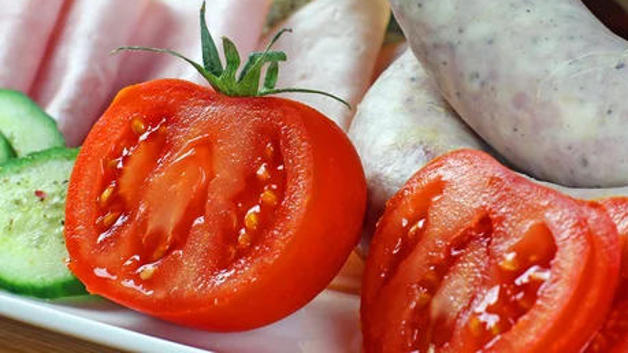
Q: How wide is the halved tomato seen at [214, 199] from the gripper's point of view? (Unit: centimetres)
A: Maybe 6.9 cm.
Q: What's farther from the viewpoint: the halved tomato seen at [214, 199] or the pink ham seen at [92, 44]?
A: That's the pink ham.
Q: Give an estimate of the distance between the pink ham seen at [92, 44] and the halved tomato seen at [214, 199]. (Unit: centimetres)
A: About 12.9 cm apart.
